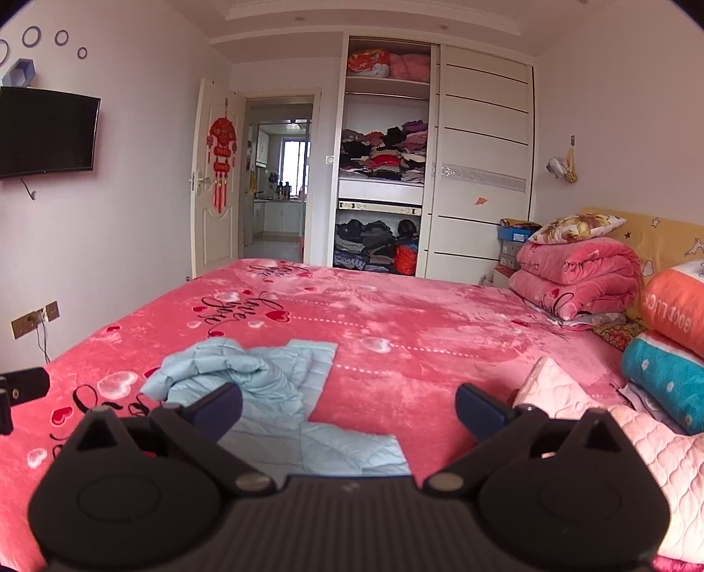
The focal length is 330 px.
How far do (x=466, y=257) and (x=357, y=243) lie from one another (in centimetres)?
90.0

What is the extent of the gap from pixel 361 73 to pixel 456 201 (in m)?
1.346

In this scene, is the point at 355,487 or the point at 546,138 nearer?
the point at 355,487

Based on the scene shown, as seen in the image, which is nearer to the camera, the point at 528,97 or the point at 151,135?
the point at 151,135

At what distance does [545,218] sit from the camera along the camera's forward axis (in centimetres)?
212.7

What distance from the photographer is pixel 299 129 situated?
10.729 feet

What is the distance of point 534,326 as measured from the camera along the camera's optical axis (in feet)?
3.599

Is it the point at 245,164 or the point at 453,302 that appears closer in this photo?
the point at 453,302

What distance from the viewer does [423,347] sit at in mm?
883

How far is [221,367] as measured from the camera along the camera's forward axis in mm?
461

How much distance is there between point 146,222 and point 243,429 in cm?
207.0

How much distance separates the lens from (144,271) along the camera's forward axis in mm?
1982

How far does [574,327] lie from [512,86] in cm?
224.6

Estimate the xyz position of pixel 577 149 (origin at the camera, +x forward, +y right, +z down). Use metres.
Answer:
(1.631, 1.521, -1.060)

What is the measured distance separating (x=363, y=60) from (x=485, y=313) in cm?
235.7

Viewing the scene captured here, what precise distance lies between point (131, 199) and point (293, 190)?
2.110 meters

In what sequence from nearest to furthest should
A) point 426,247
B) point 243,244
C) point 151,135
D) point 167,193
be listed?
1. point 151,135
2. point 167,193
3. point 426,247
4. point 243,244

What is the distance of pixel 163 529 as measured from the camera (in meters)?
0.039

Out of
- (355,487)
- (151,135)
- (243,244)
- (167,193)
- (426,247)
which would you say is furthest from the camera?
(243,244)

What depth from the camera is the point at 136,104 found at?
1.469 metres

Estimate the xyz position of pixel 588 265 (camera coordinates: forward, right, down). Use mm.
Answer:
(1064, 956, -169)

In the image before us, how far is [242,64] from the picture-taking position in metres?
2.463

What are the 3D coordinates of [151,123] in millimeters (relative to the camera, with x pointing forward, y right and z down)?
(1678, -1362, -1254)
